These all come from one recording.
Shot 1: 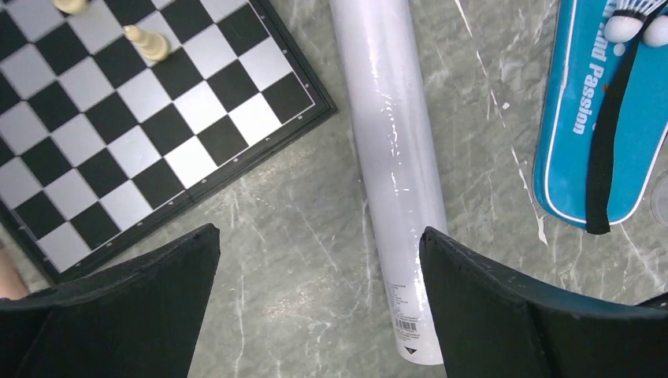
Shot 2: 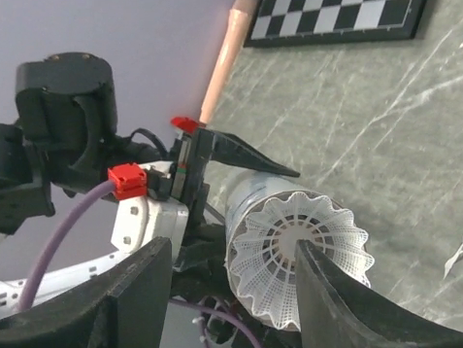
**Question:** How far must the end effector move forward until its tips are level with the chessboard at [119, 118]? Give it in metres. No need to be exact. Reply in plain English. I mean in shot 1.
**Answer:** The fingertips would come level with the chessboard at [119, 118] after a forward move of 0.16m.

